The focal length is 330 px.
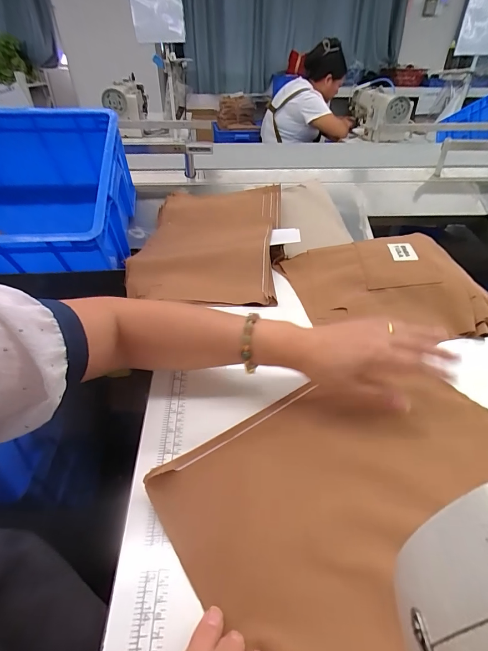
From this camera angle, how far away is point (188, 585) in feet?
0.848

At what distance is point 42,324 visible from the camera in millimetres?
289

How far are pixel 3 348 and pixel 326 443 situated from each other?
1.016 ft

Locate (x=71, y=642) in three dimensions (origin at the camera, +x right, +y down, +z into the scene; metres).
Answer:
(-0.162, 0.299, 0.314)

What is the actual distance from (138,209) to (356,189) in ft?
1.973

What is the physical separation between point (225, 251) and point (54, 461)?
2.111ft

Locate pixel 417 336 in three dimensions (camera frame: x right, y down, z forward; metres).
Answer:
(0.184, 0.012, 0.354)

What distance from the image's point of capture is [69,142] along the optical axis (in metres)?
0.737

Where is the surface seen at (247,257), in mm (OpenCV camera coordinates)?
(7, -127, 625)

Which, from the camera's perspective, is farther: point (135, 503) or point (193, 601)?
point (135, 503)

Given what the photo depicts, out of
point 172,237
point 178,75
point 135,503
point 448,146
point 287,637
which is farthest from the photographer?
point 178,75

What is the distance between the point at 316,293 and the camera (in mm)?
554

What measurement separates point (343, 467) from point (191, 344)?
0.656ft

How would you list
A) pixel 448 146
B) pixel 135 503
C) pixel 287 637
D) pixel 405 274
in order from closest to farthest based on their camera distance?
1. pixel 287 637
2. pixel 135 503
3. pixel 405 274
4. pixel 448 146

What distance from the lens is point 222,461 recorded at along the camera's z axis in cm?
33.8

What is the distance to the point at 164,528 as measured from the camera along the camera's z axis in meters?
0.288

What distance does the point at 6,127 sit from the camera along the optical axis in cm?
71.9

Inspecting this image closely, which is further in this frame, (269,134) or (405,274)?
(269,134)

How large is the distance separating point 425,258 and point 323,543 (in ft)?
1.581

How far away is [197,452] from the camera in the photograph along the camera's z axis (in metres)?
0.339

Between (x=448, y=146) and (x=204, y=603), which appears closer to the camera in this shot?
(x=204, y=603)

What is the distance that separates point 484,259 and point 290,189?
1.060 metres

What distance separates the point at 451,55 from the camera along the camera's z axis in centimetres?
155.0
